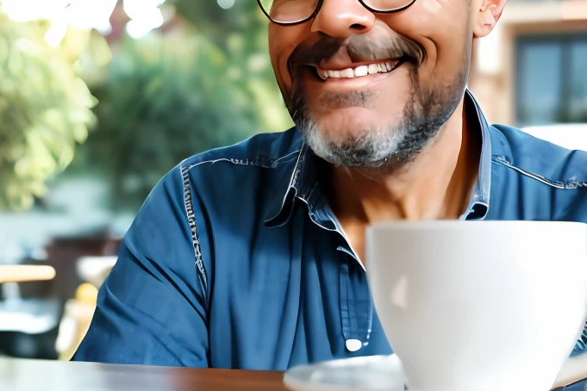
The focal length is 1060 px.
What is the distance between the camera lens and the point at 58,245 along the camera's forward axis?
13.4 feet

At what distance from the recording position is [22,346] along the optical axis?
10.2 feet

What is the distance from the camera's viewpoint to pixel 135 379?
1.89 feet

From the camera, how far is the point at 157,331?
1.07 m

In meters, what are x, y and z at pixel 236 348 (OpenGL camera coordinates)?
(-0.06, -0.16, -1.13)

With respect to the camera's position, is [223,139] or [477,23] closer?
[477,23]

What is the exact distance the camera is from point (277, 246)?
116 cm

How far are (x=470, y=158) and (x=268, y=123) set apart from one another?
7.88 feet

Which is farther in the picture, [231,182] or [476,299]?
[231,182]

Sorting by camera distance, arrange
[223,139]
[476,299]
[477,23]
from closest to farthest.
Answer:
1. [476,299]
2. [477,23]
3. [223,139]

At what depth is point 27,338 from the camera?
3.11 m

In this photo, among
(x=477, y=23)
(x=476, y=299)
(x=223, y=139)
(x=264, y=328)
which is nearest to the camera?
(x=476, y=299)

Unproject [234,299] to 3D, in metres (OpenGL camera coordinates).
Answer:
(-0.06, -0.11, -1.14)

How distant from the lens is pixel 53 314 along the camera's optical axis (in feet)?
13.3

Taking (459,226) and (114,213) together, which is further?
(114,213)

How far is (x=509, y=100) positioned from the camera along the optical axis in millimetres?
3313

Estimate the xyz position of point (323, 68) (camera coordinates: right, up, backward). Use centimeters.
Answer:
(3, 14, -120)

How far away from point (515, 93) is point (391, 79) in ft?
7.10

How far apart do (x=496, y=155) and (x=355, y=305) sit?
0.93 ft

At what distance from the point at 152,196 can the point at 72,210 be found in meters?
2.92

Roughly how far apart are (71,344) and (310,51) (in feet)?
9.89

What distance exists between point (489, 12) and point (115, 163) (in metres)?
2.77

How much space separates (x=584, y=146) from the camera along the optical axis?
3243mm
